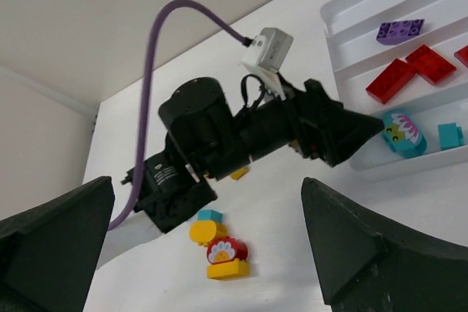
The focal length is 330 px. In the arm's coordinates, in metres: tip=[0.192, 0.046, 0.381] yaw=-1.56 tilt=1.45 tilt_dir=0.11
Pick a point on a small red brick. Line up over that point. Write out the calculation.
Small red brick: at (399, 72)
Spot straight below the gripper: (405, 281)
Offset right in the picture ≈ 0.070 m
Offset up in the picture ≈ 0.275 m
Picture right, in the arm's axes = (cos(yaw), sin(yaw)) = (cos(-1.56), sin(-1.56)) = (0.011, -1.000)
Picture up, in the arm's axes = (-sin(yaw), cos(yaw)) = (1.000, 0.011)
Move = offset right * picture right + offset up * picture up = 0.070 * (0.011, -1.000) + 0.275 * (1.000, 0.011) = (0.276, -0.067) m
Goal = tip + move = (0.192, 0.046) + (0.276, -0.067) = (0.468, -0.021) m
Distance to move = sqrt(0.276^2 + (-0.067)^2) = 0.284 m
Lined up before the move (within 0.02 m)? 0.284 >= 0.02, so no
